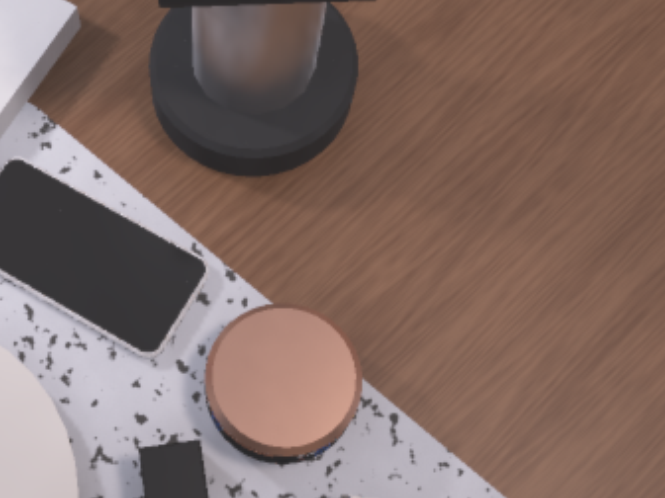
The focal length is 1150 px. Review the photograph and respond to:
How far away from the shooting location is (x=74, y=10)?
694 millimetres

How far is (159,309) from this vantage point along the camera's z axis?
0.65 m

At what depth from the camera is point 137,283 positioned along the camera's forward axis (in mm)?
654

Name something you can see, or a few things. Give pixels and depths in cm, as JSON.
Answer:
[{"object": "can", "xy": [282, 384], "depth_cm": 61.6}]

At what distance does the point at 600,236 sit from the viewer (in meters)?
0.70

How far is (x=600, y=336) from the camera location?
0.68m
